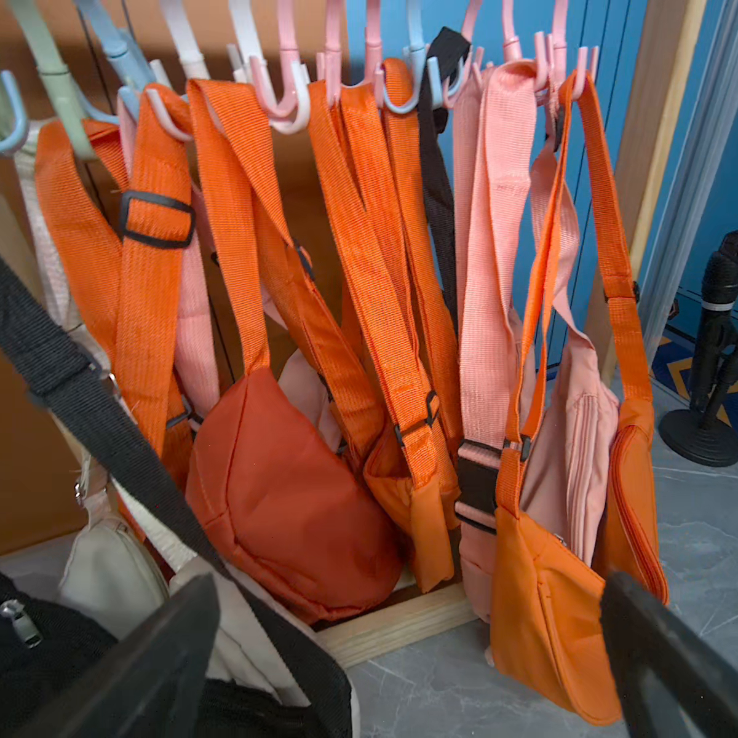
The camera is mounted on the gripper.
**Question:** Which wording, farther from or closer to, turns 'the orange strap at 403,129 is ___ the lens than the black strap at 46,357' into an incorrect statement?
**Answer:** closer to

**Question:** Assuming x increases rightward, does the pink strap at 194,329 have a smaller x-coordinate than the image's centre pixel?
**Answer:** yes

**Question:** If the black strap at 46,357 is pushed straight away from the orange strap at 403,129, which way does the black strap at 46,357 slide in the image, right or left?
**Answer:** left

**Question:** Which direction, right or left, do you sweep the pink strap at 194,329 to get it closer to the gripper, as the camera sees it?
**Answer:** right

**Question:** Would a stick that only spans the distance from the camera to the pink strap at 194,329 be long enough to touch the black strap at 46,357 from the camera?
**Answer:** yes

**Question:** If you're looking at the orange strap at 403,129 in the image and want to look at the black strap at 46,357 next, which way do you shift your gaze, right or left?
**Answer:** left

